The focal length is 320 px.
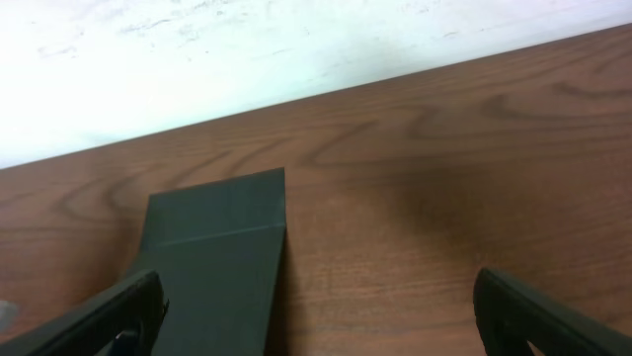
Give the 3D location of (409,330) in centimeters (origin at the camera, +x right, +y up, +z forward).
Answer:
(8.7, -14.0, 28.9)

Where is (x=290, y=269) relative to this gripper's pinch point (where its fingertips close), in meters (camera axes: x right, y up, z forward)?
(-0.024, -0.065, 0.251)

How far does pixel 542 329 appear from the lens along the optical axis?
2.60 inches

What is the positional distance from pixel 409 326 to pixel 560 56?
360mm

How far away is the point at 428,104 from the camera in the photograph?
398mm

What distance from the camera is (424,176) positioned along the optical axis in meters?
0.355

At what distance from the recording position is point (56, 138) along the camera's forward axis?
0.531 meters

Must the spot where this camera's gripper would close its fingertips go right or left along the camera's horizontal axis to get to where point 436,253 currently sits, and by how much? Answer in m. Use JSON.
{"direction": "right", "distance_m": 0.122}

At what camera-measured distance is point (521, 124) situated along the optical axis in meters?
0.353

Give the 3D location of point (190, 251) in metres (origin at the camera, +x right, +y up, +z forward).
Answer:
(-0.146, -0.089, 0.379)

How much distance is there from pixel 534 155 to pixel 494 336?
0.317 m

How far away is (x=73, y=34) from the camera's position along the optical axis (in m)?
0.396

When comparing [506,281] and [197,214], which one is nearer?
[506,281]

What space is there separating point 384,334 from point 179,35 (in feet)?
1.355

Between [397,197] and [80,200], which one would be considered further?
[80,200]

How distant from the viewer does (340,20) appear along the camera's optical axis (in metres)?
0.394

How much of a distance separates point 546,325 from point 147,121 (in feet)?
1.816

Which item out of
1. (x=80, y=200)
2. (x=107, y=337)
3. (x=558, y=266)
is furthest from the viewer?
(x=80, y=200)

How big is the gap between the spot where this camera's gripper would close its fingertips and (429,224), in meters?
0.263

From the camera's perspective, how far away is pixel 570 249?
0.285m

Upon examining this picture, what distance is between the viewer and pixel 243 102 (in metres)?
0.485

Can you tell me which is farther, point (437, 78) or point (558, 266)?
point (437, 78)

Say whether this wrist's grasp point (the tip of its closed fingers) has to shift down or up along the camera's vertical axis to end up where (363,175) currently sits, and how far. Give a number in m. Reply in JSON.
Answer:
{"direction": "up", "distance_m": 0.036}

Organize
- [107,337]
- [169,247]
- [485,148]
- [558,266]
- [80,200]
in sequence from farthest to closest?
1. [80,200]
2. [169,247]
3. [485,148]
4. [558,266]
5. [107,337]

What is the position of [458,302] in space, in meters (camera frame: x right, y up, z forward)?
(0.132, -0.114, 0.289)

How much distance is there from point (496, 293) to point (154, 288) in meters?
0.094

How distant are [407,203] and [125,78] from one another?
413 mm
